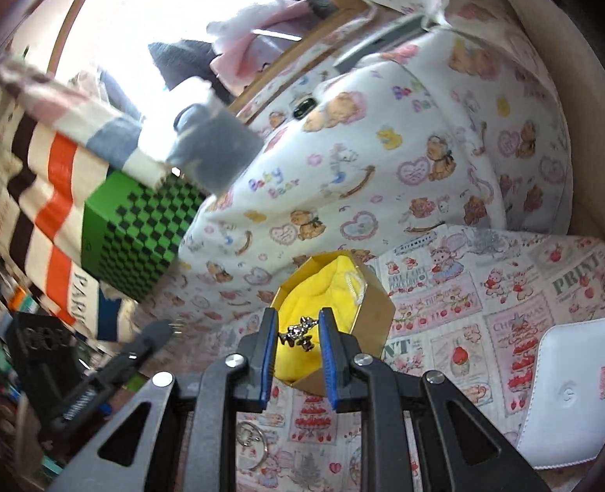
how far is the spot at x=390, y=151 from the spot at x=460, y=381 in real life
Best guess: 16.2 cm.
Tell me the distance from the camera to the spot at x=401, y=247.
21.5 cm or so.
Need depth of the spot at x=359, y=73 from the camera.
Close to 12.7 cm.
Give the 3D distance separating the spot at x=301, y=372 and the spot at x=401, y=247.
It comes to 14.5 cm.
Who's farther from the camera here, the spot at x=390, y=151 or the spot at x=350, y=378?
The spot at x=390, y=151 is farther.
